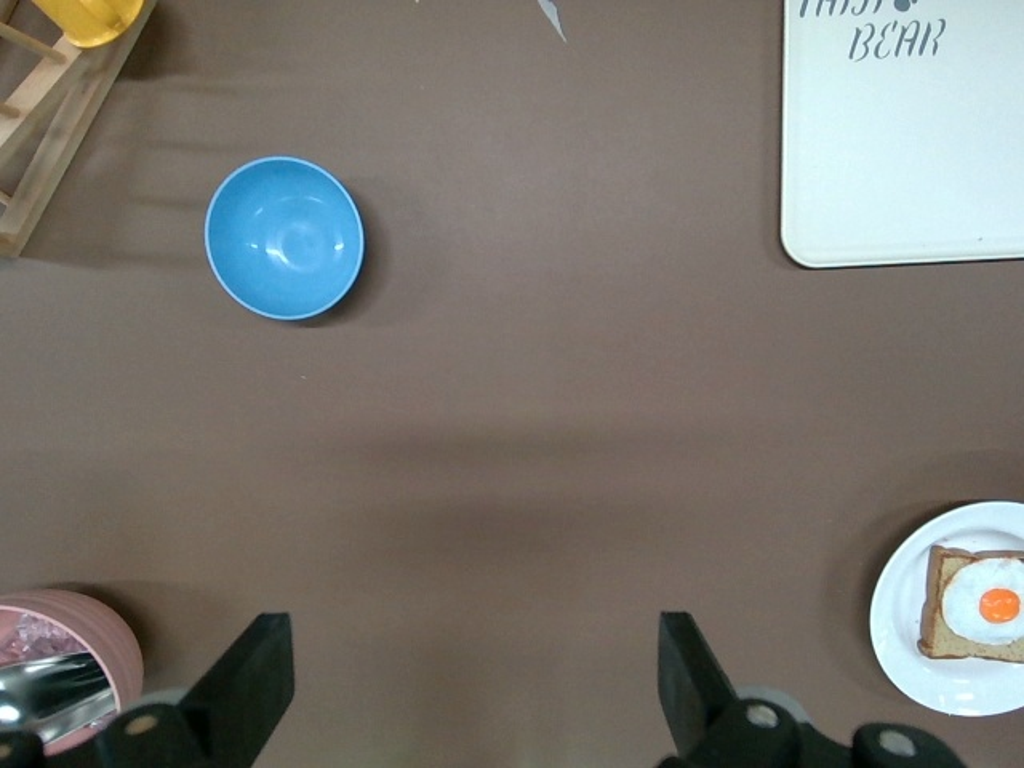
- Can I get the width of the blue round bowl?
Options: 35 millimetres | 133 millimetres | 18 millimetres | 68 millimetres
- 133 millimetres
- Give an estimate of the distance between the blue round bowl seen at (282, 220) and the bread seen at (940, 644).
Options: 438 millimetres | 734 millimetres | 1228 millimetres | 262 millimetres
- 734 millimetres
